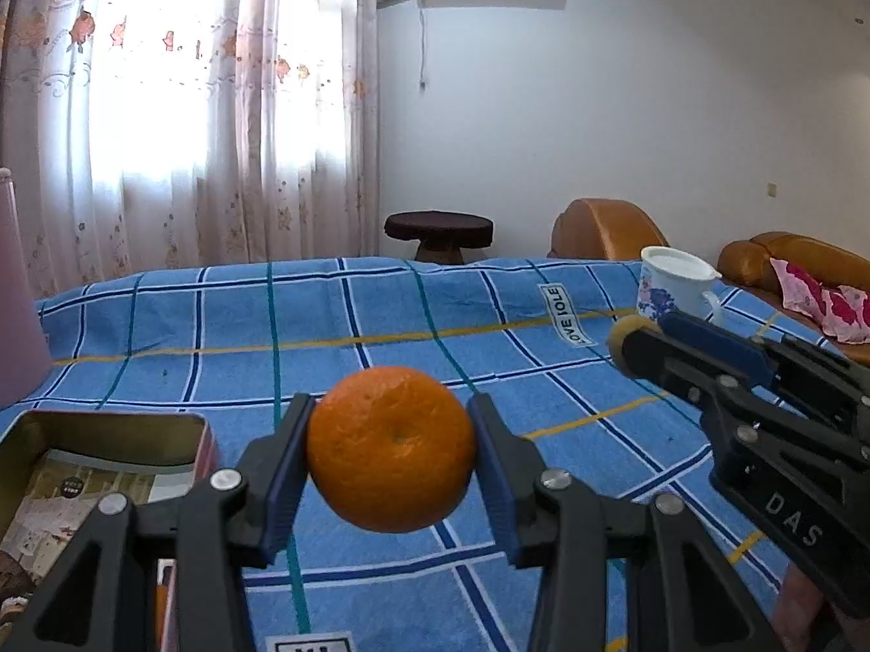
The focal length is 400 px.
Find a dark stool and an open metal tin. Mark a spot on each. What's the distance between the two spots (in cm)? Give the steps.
Dark stool: at (439, 234), depth ≈ 205.7 cm
Open metal tin: at (170, 431), depth ≈ 20.0 cm
Difference in the image plane ≈ 58.5 cm
Depth difference = 205.7 − 20.0 = 185.7 cm
Distance = √(difference in the image plane² + depth difference²) = √(58.5² + 185.7²) = 194.7 cm
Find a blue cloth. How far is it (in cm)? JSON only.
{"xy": [390, 315], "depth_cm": 39.9}
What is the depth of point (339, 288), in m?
0.407
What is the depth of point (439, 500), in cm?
8.9
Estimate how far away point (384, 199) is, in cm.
259.8
